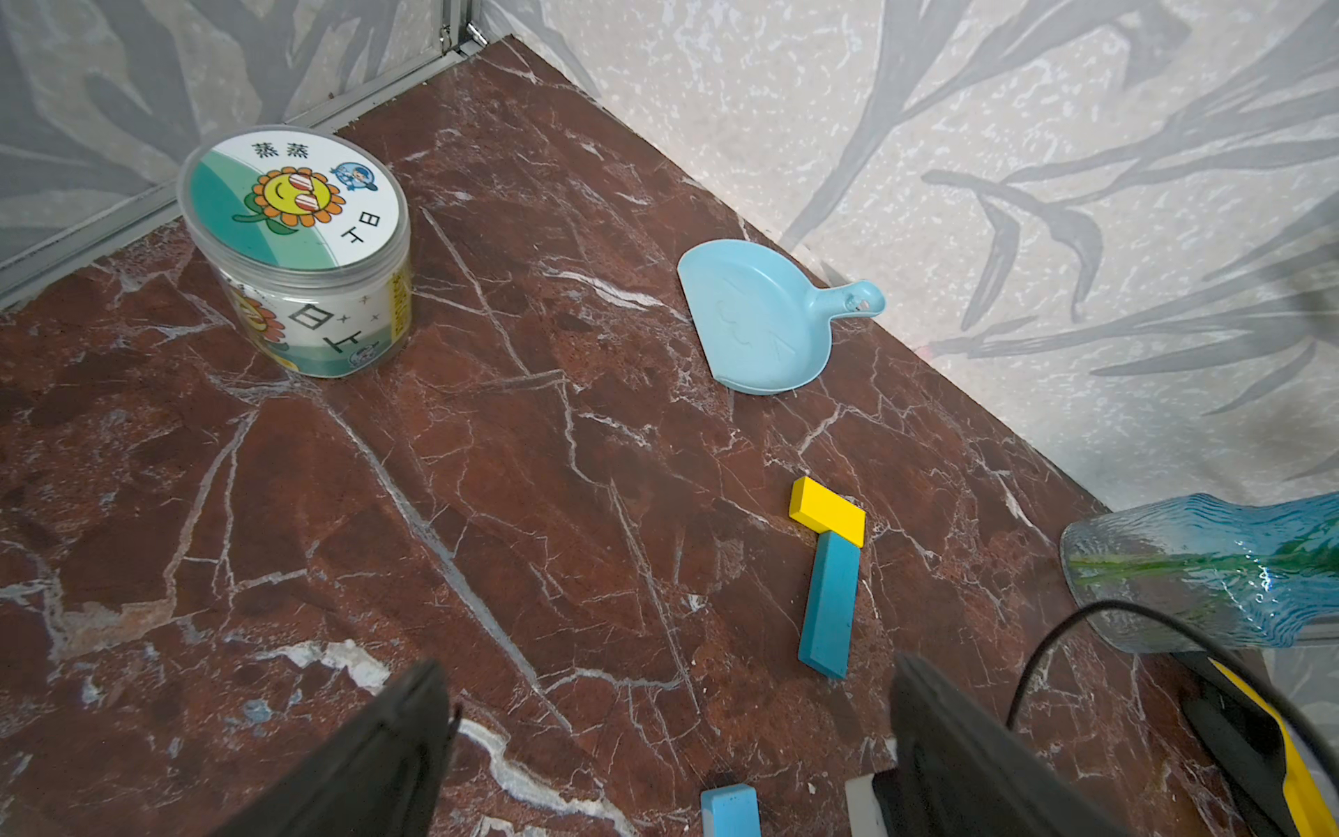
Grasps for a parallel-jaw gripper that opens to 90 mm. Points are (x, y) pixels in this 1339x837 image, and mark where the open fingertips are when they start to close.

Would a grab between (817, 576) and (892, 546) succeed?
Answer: No

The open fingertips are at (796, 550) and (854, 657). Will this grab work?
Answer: Yes

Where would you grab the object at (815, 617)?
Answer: [[786, 584], [869, 557]]

